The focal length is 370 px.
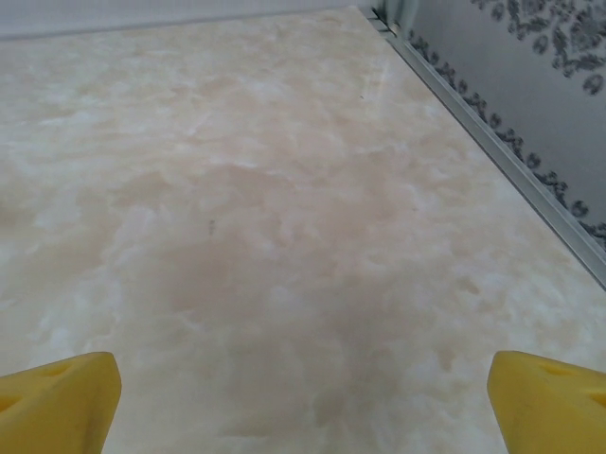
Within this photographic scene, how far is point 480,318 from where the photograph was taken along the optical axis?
8.14 inches

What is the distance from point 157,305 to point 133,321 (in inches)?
0.56

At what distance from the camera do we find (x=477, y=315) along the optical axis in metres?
0.208

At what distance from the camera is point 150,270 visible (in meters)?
0.212

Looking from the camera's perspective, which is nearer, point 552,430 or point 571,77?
point 552,430

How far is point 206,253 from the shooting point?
8.69 inches

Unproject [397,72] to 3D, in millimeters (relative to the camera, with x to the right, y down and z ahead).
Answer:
(89, -151, 352)

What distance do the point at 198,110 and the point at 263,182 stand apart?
0.096 metres

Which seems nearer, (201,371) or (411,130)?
(201,371)

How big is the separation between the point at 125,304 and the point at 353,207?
0.149 meters

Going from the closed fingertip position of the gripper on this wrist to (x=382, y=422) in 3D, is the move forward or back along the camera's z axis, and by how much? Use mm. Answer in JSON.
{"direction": "forward", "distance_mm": 79}

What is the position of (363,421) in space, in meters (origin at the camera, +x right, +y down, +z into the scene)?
(0.028, 0.089, 0.172)

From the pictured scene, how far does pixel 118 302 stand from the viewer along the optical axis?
0.653 feet

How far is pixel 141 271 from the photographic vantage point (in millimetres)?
211

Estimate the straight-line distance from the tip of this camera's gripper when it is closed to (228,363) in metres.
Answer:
0.103

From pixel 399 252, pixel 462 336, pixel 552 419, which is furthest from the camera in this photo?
pixel 399 252

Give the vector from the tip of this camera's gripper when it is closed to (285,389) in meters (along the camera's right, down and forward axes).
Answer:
(-0.009, 0.041, 0.085)

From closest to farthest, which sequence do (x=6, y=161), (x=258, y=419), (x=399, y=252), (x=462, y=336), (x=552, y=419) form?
(x=552, y=419) → (x=258, y=419) → (x=462, y=336) → (x=399, y=252) → (x=6, y=161)

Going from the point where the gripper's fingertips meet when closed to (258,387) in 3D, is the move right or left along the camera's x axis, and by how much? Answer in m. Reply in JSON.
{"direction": "left", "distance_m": 0.022}

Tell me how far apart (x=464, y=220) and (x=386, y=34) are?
0.881 ft

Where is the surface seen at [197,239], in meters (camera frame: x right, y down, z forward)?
(-0.064, 0.005, 0.226)

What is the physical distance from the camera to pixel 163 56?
0.343 metres

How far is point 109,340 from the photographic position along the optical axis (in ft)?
0.612

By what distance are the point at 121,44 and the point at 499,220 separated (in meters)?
0.364

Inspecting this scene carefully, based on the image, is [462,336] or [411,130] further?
[411,130]

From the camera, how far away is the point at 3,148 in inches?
10.27
